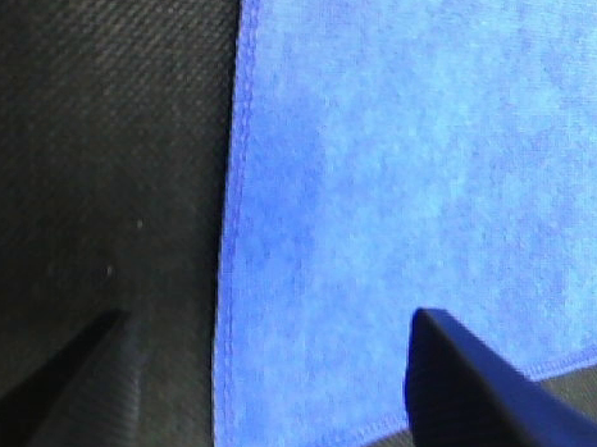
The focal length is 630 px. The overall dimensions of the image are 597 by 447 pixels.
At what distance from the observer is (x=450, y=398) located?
10.1 centimetres

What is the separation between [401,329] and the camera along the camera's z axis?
0.190m

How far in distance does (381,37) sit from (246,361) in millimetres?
89

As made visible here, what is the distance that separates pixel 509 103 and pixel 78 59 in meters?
0.136

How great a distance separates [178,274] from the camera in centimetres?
14.1

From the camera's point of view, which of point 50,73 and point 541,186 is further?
point 541,186

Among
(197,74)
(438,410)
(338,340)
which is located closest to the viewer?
(438,410)

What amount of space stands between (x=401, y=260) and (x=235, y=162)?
0.065 meters

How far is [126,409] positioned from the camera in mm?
111

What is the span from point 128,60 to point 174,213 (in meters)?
0.034

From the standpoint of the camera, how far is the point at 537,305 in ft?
0.760

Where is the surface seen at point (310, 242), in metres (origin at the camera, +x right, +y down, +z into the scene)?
(0.003, 0.005, 0.162)

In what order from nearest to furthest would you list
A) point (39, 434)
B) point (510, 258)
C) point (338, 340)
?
point (39, 434) < point (338, 340) < point (510, 258)

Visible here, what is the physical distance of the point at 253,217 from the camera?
0.491 feet

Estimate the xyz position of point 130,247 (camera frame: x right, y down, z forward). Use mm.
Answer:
(-36, 5, 133)

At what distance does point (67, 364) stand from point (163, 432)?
2.36 inches

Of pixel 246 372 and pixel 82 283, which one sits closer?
pixel 82 283

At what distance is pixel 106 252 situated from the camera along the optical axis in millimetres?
130

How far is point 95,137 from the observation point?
0.123m

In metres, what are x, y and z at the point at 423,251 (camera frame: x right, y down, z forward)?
(0.037, 0.008, 0.189)

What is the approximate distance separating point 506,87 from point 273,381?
114mm

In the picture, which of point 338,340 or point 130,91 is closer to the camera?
point 130,91

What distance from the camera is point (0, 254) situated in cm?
11.7
